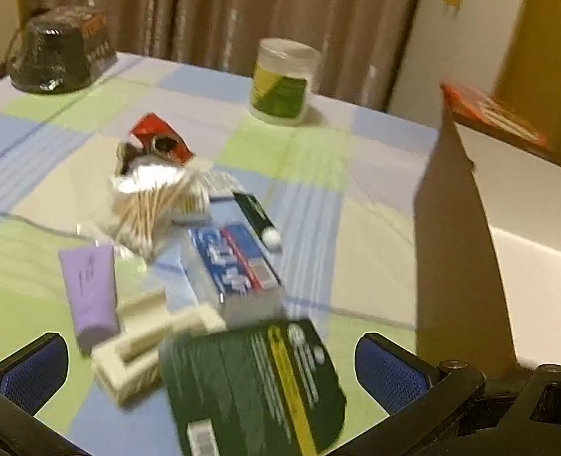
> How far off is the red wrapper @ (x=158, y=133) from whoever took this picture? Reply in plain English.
The distance from the camera to the red wrapper @ (x=158, y=133) is 452 millimetres.
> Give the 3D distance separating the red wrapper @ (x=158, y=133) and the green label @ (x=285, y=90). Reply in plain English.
The red wrapper @ (x=158, y=133) and the green label @ (x=285, y=90) are 191 millimetres apart.
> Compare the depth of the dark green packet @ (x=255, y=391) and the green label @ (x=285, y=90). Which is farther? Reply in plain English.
Of the dark green packet @ (x=255, y=391) and the green label @ (x=285, y=90), the one sitting further away is the green label.
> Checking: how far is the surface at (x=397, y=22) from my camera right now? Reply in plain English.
The surface at (x=397, y=22) has a depth from the camera of 1365 millimetres.
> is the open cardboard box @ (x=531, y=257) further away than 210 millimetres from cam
Yes.
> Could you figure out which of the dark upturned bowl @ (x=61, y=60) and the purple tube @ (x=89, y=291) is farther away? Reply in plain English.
Depth comparison of the dark upturned bowl @ (x=61, y=60) and the purple tube @ (x=89, y=291): the farther is the dark upturned bowl.
